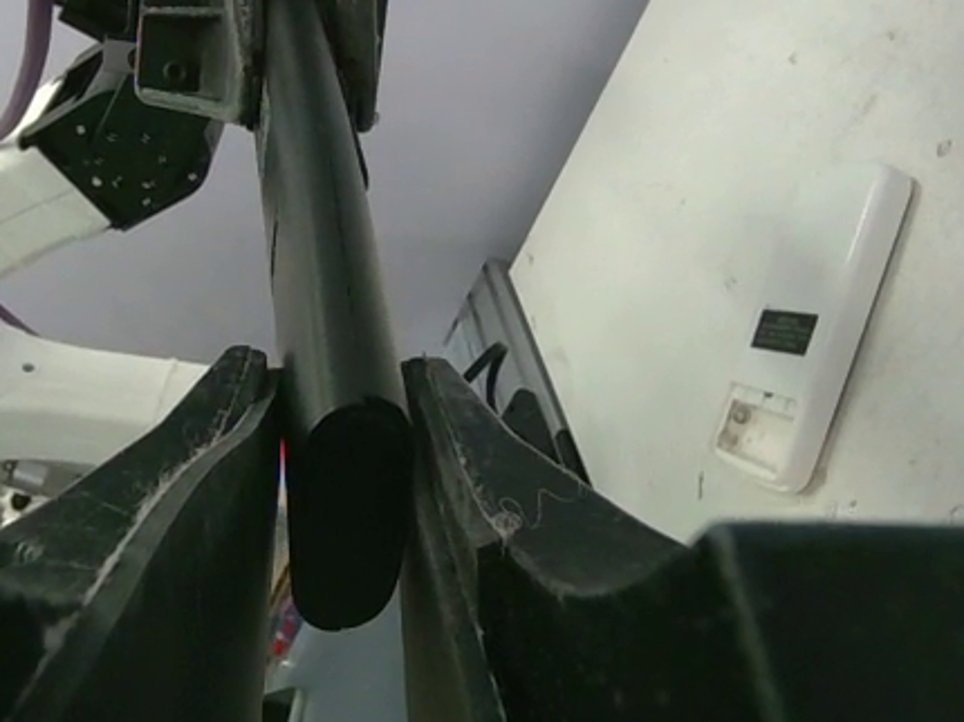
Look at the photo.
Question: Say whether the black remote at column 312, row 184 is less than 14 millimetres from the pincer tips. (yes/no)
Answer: no

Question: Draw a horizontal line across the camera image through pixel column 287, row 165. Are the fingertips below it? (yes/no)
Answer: yes

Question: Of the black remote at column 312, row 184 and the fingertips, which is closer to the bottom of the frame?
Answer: the fingertips

